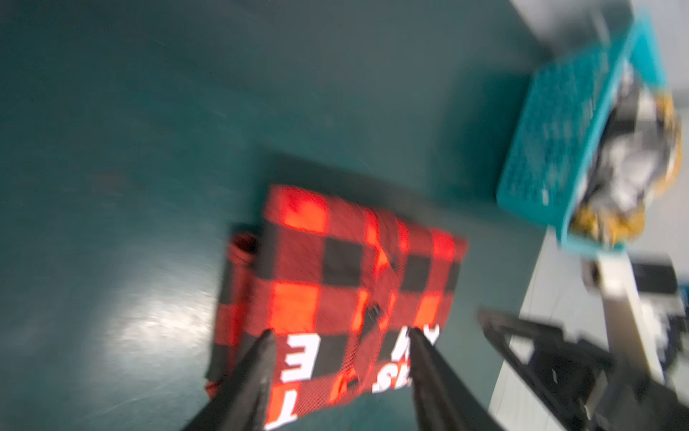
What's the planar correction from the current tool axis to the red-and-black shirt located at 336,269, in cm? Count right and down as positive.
[-0.4, 4.6]
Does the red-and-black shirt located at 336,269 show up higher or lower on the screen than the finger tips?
Higher
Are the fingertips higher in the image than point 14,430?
Yep
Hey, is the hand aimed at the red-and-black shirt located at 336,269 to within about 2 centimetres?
Nope
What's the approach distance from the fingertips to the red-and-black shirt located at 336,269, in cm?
10.0
